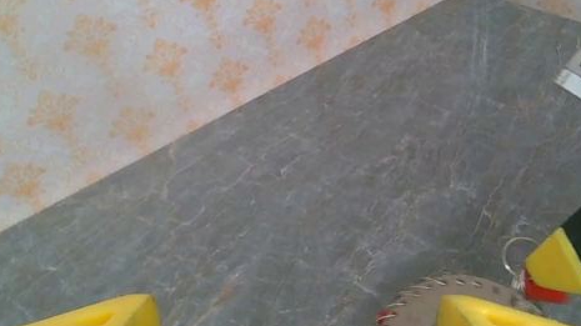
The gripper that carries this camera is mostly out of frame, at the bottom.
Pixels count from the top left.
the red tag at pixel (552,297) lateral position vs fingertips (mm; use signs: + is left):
-140
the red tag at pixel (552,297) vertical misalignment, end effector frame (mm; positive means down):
123
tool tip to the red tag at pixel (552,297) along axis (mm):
134
